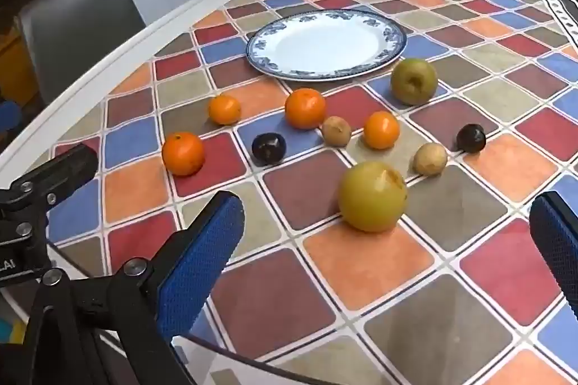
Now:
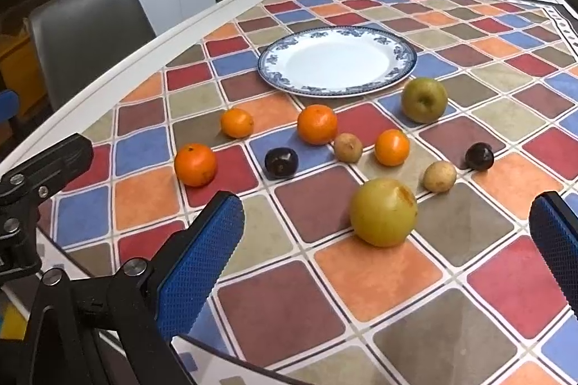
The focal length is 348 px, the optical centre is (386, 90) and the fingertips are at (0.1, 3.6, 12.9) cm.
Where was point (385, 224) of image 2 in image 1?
[374, 209]
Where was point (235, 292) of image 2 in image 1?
[223, 282]
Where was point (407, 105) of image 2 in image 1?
[397, 87]
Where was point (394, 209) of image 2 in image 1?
[383, 193]
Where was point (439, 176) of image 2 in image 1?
[430, 158]
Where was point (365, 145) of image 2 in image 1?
[354, 128]
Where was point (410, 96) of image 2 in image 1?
[399, 78]
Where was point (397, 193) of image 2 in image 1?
[385, 176]
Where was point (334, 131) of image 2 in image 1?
[323, 115]
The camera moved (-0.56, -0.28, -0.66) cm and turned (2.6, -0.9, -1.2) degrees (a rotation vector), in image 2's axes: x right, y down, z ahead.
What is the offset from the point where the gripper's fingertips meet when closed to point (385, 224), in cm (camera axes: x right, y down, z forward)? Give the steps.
Same point in image 1: (374, 209)
Lens distortion: small
Corrected for the turn = (374, 209) rotated by (-2.6, 0.9, 1.2) degrees = (377, 227)
Parallax in x = 377 − 385 = -8 px, too small to triangulate
Depth by eye ≈ 21.7 cm
Right of the camera ≈ -0.1 cm
Down from the camera ≈ 8.8 cm
From the fingertips = (right, down, depth) − fingertips = (-0.1, 8.8, 21.7) − (0.1, 3.6, 12.9) = (-0.2, 5.2, 8.8) cm
Between the fingers? no
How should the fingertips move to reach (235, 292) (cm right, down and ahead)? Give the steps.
Same point in image 1: (223, 282)
Lens distortion: too large to triangulate
Depth by eye ≈ 19.1 cm
Right of the camera ≈ -10.3 cm
Down from the camera ≈ 13.7 cm
From the fingertips = (right, down, depth) − fingertips = (-10.3, 13.7, 19.1) − (0.1, 3.6, 12.9) = (-10.4, 10.1, 6.2) cm
Between the fingers? no
